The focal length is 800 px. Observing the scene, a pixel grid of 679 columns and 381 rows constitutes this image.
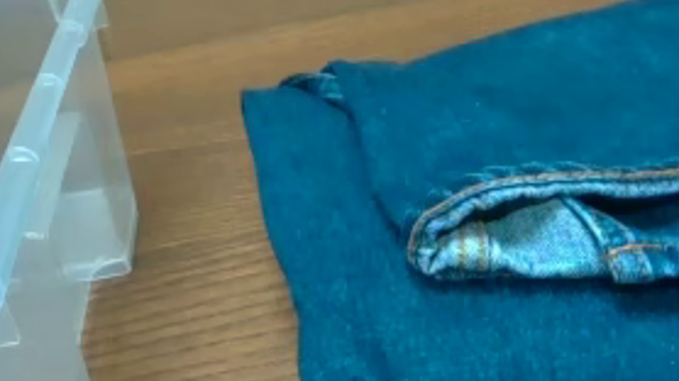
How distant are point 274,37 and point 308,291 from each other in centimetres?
34.5

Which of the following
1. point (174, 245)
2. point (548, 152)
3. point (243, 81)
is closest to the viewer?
point (548, 152)

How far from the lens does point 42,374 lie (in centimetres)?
24.4

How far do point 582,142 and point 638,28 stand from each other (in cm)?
14.7

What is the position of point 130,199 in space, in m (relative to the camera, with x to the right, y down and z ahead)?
(-0.114, 0.005, 0.423)

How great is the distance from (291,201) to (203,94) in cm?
23.1

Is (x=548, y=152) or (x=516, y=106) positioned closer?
(x=548, y=152)

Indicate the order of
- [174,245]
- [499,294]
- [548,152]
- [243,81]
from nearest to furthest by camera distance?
[499,294] < [548,152] < [174,245] < [243,81]

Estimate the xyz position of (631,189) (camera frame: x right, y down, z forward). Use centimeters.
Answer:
(10.5, -0.1, 30.0)

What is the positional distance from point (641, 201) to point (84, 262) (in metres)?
0.253

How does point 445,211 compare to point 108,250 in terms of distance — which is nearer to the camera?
point 445,211

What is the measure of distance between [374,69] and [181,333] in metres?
0.166

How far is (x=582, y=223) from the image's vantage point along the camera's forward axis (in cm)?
28.8

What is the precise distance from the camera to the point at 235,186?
45.0 cm

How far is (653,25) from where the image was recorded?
0.452 m

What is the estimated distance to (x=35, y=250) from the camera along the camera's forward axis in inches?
8.84

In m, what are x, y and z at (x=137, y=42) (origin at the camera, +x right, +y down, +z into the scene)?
(-0.161, -0.118, 0.615)

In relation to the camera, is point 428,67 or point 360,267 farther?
point 428,67

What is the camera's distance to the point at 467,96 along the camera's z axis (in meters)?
0.369

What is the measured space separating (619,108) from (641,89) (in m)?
0.027

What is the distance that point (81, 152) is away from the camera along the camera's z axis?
1.090 feet

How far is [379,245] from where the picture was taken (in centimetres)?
31.2

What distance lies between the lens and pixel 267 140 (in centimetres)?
38.3
